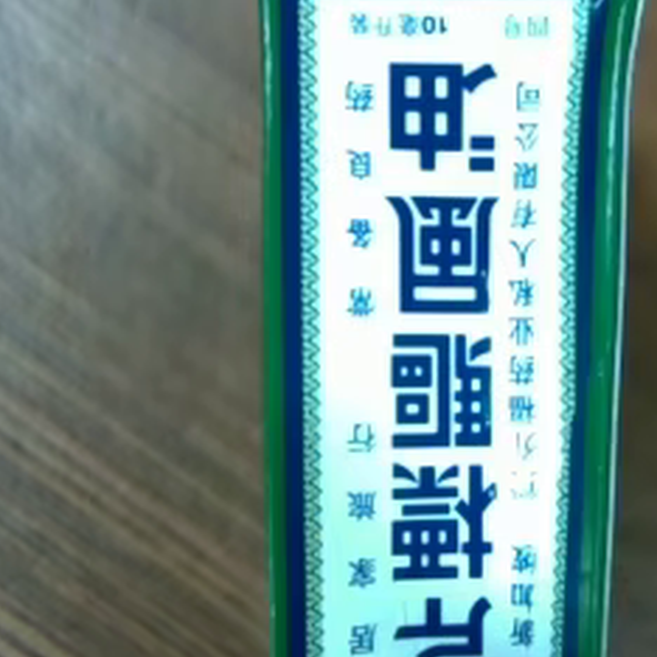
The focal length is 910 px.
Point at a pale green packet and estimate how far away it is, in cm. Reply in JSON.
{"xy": [445, 32], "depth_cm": 6.8}
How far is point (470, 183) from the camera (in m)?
0.069
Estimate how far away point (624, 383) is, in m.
0.111
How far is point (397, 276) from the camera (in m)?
0.070
